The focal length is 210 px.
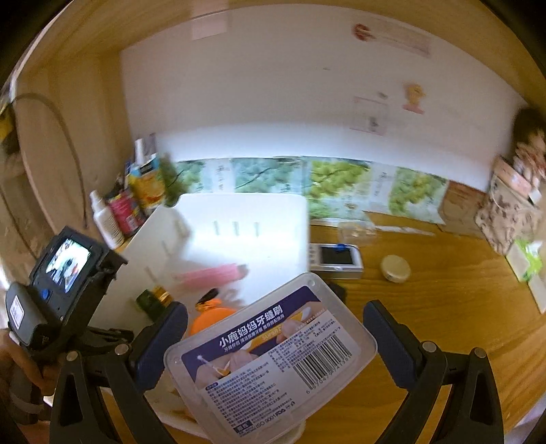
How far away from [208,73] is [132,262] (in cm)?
37.3

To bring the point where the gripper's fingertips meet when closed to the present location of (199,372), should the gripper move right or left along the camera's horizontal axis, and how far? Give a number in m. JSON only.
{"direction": "left", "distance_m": 0.034}

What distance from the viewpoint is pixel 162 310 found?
0.238m

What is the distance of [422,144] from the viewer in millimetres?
336

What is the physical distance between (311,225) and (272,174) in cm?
14.4

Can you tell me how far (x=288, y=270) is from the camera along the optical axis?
31.5cm

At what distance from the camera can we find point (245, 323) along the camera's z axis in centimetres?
9.1

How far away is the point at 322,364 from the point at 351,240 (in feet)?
0.925

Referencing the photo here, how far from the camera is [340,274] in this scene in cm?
28.8

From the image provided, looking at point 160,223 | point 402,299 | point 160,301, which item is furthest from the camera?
point 160,223

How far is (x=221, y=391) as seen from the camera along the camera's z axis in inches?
2.72

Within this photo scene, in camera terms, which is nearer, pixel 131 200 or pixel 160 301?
pixel 160 301

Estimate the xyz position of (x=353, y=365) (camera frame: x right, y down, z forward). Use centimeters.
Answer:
(3.5, 5.8, 8.0)

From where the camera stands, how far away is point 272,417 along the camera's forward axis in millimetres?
64

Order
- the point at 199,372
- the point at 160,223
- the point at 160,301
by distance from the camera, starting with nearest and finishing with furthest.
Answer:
the point at 199,372 < the point at 160,301 < the point at 160,223

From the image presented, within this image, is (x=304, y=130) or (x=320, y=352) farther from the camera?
(x=304, y=130)

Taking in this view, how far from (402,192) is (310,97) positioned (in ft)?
0.965

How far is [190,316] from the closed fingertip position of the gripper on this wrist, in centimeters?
18.5

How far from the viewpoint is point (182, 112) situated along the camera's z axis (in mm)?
363

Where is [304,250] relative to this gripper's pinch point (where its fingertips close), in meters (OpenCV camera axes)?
(0.031, -0.025, 0.108)

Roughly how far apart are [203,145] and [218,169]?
0.067m

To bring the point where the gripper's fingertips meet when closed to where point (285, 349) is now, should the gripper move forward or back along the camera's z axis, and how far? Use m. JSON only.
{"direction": "back", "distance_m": 0.045}

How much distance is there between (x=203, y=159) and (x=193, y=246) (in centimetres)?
21.0

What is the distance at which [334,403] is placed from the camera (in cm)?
17.0

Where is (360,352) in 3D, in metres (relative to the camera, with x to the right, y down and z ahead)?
(0.040, 0.053, 0.084)

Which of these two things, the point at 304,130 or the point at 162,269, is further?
the point at 304,130

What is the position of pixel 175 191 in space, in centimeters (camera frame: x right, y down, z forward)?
(-26.6, -12.8, 50.1)
